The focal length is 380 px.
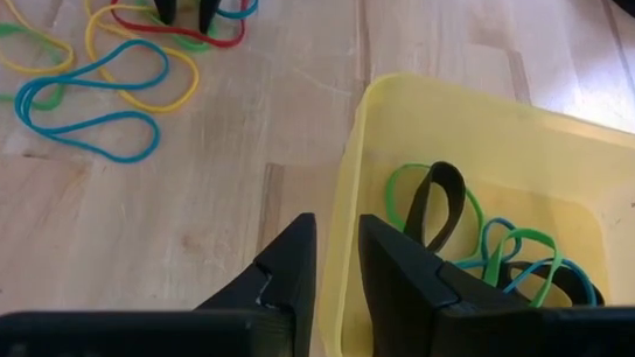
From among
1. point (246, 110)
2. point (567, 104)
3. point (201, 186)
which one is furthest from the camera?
point (567, 104)

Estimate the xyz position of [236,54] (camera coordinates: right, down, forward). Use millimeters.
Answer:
(-49, -76, 228)

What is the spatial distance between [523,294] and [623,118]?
17.1 cm

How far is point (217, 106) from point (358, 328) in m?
0.139

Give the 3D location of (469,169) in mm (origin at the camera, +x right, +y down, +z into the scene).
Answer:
(88, -5, 222)

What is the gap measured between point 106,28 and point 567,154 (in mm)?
264

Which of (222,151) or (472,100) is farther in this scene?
(222,151)

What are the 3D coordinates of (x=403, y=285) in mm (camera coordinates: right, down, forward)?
(17, 21, 77)

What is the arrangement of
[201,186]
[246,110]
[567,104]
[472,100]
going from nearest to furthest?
[472,100], [201,186], [246,110], [567,104]

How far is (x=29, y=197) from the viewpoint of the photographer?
0.178m

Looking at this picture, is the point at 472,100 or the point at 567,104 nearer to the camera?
the point at 472,100

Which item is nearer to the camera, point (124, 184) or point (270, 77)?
point (124, 184)

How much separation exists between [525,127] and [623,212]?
0.321 ft

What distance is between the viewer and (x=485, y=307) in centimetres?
6.2

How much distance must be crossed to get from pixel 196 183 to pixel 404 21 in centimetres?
18.1

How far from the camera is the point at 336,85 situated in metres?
0.235

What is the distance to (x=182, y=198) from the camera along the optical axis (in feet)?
0.630

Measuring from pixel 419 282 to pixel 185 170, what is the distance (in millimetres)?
157

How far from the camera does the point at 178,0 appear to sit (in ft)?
0.766

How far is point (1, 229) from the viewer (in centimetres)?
17.1

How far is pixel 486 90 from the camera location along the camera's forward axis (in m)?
0.257

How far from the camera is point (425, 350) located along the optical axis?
68mm

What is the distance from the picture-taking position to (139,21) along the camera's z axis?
0.730 ft
